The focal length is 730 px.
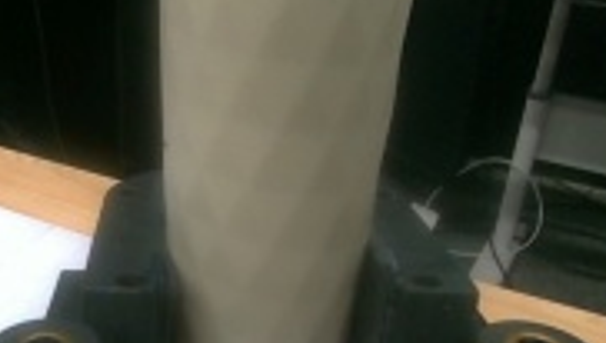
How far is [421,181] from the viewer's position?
1833mm

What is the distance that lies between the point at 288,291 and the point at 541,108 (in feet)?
5.077

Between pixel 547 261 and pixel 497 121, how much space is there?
0.354 metres

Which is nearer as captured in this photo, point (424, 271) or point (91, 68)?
point (424, 271)

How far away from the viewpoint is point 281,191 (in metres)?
0.074

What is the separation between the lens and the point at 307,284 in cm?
8.0

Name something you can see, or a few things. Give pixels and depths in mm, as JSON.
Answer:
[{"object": "handle", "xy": [284, 148], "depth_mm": 72}]

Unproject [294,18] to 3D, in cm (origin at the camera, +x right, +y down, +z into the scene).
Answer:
(-0.1, -1.4, 6.6)

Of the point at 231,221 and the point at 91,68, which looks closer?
the point at 231,221

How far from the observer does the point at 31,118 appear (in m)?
1.475

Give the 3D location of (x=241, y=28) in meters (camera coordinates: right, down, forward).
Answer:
(-0.006, -0.013, 0.067)

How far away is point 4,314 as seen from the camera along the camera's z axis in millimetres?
346

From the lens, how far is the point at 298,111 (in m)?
0.070

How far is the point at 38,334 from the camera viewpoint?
2.72 inches

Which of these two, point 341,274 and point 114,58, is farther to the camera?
point 114,58

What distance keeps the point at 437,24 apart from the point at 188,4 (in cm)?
166.4

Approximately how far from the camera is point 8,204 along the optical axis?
0.476 metres

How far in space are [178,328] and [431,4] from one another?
1.653 meters
